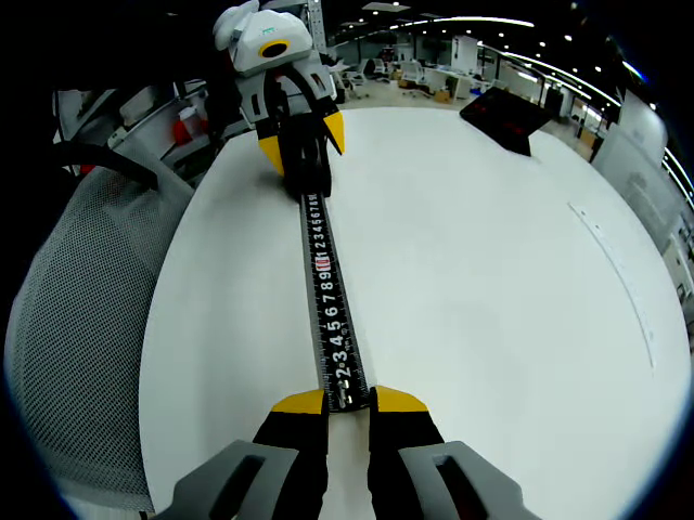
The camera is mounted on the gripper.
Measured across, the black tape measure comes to 24 millimetres.
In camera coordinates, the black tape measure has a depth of 113 millimetres.
